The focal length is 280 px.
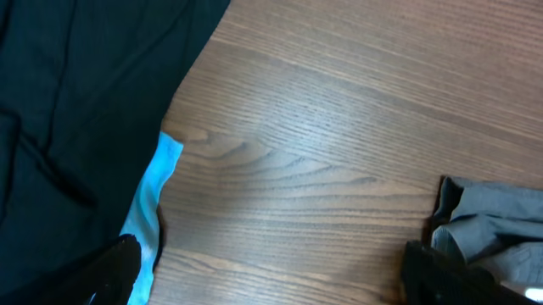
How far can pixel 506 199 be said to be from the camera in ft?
1.024

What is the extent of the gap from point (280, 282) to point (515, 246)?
260 mm

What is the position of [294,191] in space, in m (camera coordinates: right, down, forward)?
(0.023, 0.040, 0.291)

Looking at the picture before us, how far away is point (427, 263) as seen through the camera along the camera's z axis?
0.080 metres

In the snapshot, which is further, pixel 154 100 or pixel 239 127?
pixel 239 127

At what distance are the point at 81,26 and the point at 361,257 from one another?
35.5 cm

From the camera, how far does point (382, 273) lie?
31.2 centimetres

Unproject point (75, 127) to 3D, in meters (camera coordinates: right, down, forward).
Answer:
(-0.168, -0.022, 0.232)

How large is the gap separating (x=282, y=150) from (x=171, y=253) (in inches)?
6.07

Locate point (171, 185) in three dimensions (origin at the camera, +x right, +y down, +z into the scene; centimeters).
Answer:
(-10.0, 3.2, 27.3)

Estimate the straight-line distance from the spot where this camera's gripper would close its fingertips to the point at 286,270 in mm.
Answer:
222

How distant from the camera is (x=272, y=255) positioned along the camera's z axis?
11.52 inches

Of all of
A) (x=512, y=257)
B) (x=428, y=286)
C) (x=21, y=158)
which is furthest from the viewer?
(x=512, y=257)

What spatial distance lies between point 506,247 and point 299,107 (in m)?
0.273

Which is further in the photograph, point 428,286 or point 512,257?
point 512,257

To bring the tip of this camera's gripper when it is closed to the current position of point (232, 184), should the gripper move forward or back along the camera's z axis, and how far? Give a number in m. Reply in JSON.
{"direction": "forward", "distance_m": 0.186}

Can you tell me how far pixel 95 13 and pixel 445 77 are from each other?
35.5cm

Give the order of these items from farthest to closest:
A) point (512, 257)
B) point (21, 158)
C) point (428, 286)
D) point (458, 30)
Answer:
point (458, 30) → point (512, 257) → point (21, 158) → point (428, 286)

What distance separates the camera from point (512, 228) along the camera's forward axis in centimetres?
30.8

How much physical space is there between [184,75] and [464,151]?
320 mm

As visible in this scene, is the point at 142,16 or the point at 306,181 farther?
the point at 306,181

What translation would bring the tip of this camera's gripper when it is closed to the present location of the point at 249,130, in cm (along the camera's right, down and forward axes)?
(-2.3, -5.6, 18.5)

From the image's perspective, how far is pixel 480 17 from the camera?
0.308 m

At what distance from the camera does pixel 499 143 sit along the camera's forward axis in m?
0.322

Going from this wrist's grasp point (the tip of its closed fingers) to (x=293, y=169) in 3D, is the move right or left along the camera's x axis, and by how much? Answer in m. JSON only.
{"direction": "right", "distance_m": 0.023}

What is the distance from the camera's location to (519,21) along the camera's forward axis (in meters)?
0.315

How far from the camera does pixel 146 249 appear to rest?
0.251 m
